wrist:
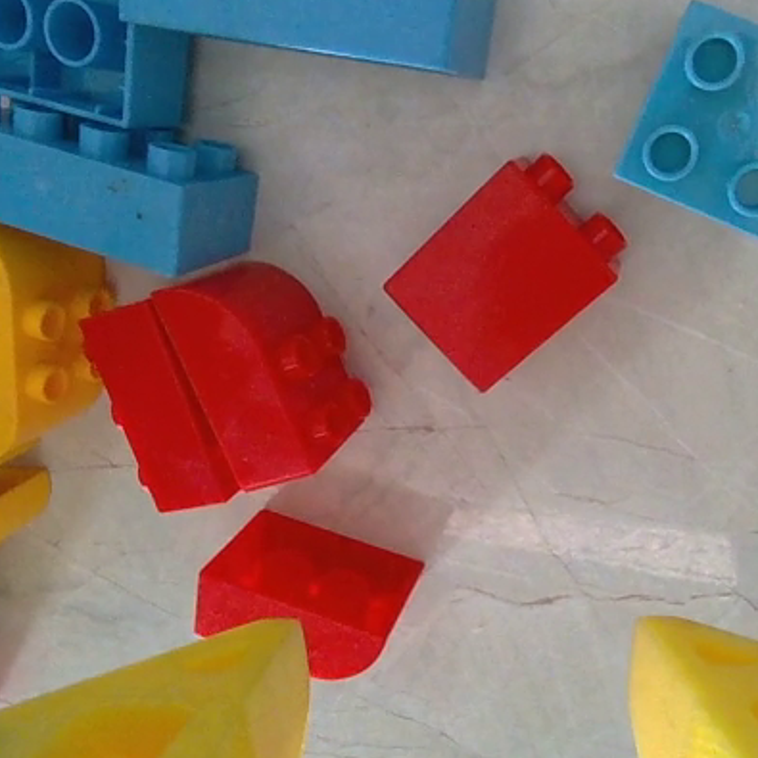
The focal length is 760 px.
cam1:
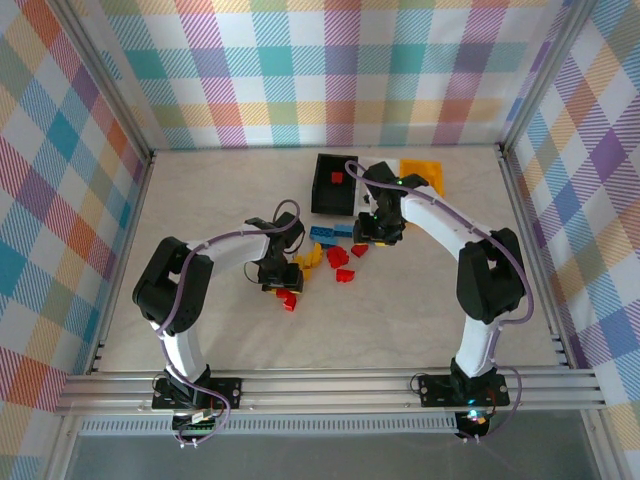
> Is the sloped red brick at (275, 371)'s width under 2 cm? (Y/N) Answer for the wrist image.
N.
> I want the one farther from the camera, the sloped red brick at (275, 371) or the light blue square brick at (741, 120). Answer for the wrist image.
sloped red brick
